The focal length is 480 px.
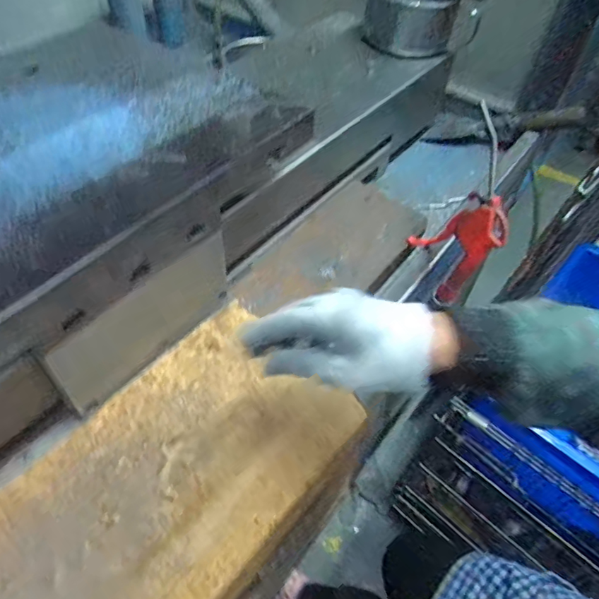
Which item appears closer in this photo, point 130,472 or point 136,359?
point 130,472

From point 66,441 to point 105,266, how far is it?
6.27 inches

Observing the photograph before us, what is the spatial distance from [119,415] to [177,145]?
0.236 meters

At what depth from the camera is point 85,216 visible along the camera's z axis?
34.4cm

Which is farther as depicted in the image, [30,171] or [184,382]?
[184,382]

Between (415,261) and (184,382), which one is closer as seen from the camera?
(184,382)

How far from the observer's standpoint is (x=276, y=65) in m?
1.039

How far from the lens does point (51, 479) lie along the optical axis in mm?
372

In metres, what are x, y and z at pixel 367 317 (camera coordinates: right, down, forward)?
(0.046, 0.012, 0.321)

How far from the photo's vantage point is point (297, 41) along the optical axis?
0.980 meters

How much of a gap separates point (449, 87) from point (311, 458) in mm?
725

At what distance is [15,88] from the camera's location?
46.4 cm

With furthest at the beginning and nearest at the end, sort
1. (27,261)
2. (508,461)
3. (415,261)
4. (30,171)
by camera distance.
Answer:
(508,461) > (415,261) > (30,171) > (27,261)

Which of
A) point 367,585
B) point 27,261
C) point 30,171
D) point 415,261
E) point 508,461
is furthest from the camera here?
point 367,585

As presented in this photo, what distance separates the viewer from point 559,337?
332 mm

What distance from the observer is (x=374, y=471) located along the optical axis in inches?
46.43

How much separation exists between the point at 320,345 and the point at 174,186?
0.174m

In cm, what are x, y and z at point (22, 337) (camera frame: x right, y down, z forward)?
(-17.8, 2.5, 30.9)

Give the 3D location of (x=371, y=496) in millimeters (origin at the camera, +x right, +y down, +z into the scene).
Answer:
(174, 477, 1161)

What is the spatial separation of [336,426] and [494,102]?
27.96 inches

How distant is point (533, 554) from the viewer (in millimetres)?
902

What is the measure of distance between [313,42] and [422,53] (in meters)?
0.294

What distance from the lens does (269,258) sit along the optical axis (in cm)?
54.9
